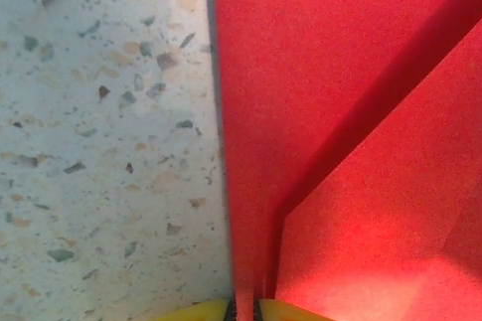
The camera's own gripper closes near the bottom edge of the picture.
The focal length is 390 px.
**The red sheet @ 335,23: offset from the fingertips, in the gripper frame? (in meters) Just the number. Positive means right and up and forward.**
+0.017, +0.065, +0.008

